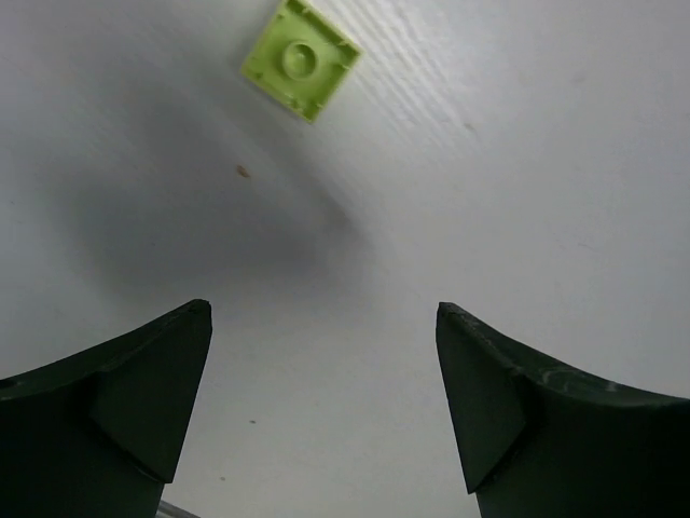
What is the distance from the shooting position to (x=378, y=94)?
7.24 inches

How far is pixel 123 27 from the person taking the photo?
0.158 m

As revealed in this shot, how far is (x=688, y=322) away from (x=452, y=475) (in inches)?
7.78

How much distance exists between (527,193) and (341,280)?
107mm

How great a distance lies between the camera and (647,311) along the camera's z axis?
0.896 ft

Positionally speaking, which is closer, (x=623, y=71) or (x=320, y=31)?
(x=320, y=31)

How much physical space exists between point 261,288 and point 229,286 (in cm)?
1.6

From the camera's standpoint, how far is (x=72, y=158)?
176 mm

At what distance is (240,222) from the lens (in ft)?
0.662

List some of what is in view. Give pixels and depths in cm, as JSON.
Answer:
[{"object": "square yellow-green brick", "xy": [300, 56], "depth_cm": 16.5}]

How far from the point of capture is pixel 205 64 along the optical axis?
0.551 ft

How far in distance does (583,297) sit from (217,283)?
0.714 ft

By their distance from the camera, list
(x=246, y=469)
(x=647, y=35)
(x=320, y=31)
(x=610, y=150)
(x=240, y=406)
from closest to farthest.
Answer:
(x=320, y=31) → (x=647, y=35) → (x=610, y=150) → (x=240, y=406) → (x=246, y=469)

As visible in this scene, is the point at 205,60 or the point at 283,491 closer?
the point at 205,60

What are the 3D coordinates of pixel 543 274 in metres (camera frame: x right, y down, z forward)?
(0.121, 0.007, 0.245)

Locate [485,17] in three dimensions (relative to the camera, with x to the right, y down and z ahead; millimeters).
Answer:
(62, -103, 176)

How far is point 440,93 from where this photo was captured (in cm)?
18.8

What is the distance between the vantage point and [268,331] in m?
0.234
